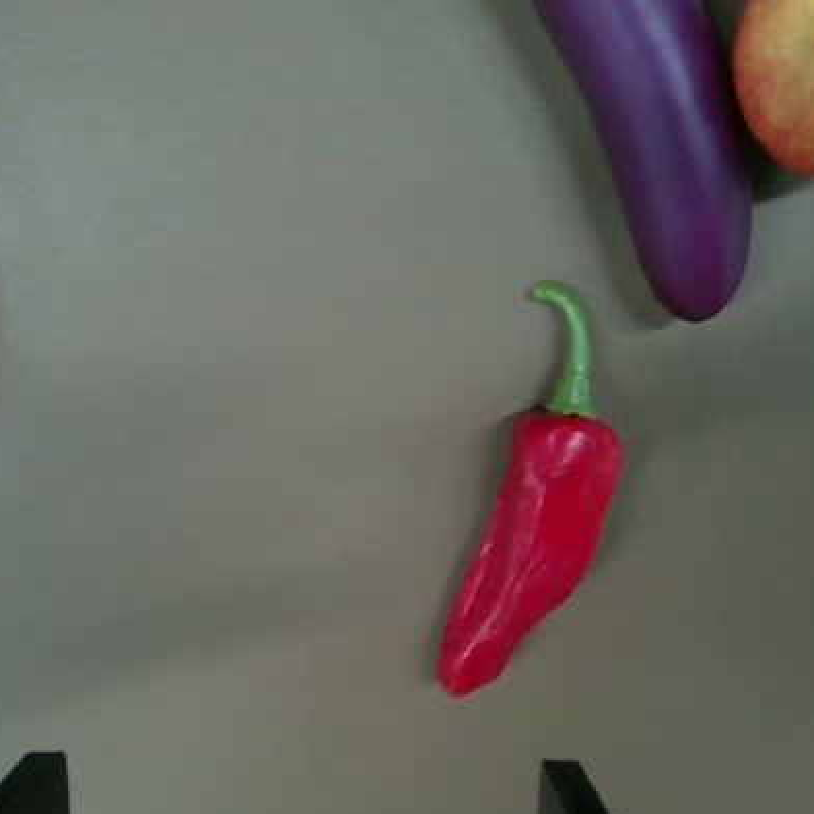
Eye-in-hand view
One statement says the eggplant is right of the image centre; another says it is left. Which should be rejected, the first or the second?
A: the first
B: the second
B
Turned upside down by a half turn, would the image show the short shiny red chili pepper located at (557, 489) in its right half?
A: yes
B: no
B
